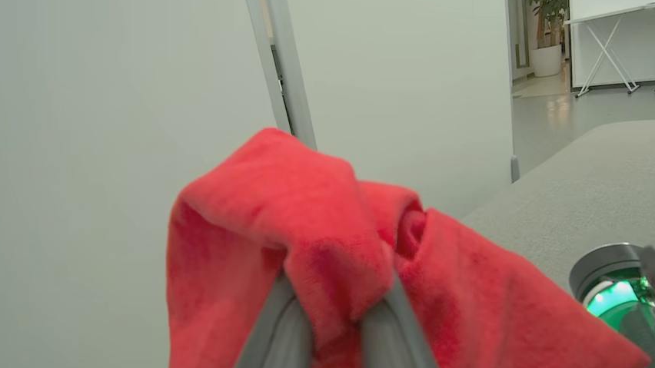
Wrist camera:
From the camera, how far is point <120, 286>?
0.540 m
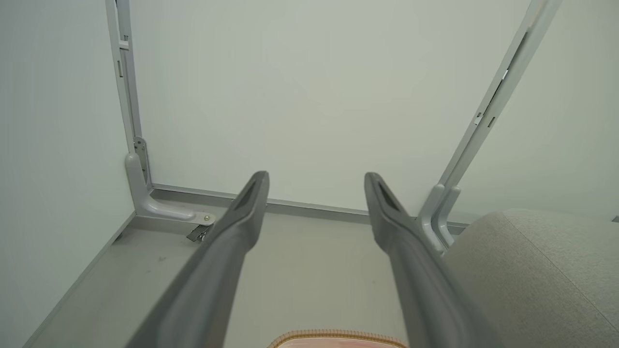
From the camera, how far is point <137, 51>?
0.532 m
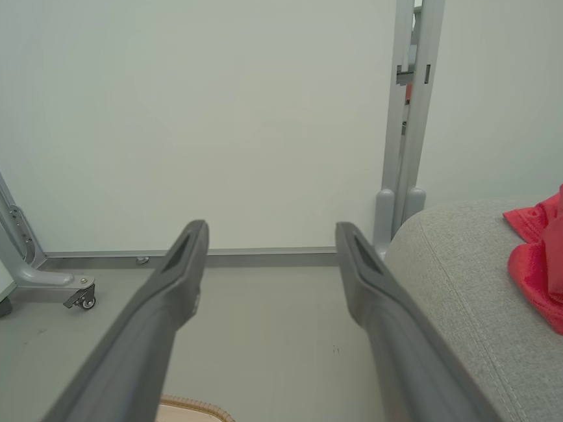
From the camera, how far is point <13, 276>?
0.720 m
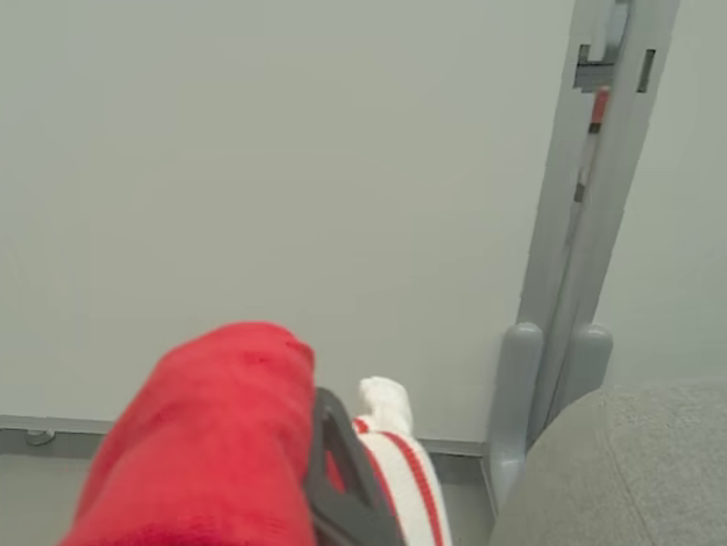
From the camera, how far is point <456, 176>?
0.635 m
